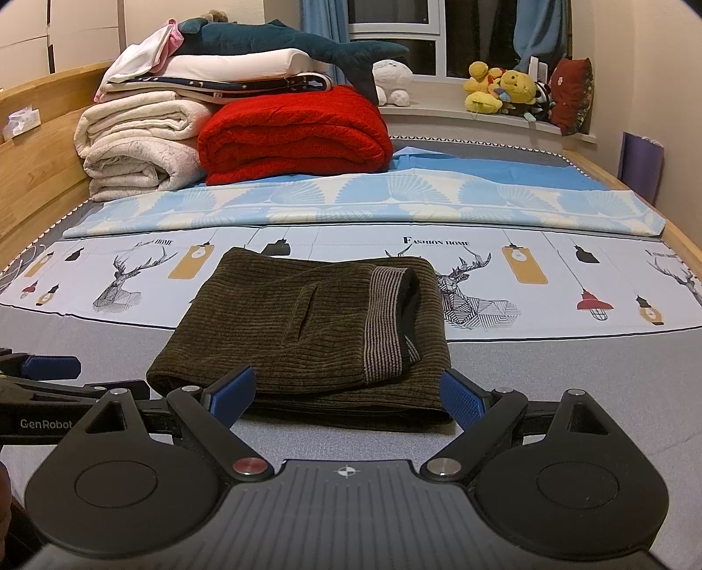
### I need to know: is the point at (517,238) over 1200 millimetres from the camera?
Nope.

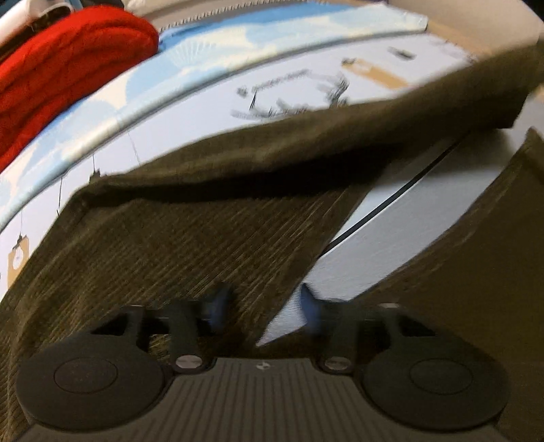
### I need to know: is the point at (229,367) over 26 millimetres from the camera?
Yep.

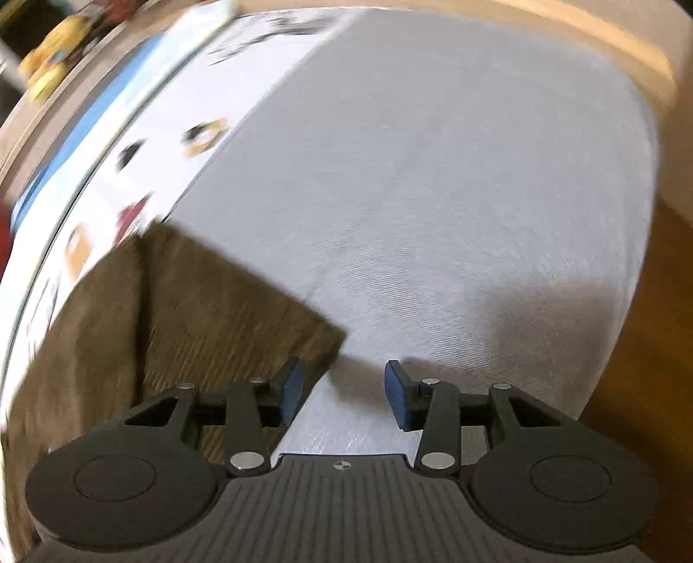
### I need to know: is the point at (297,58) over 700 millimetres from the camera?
Nope.

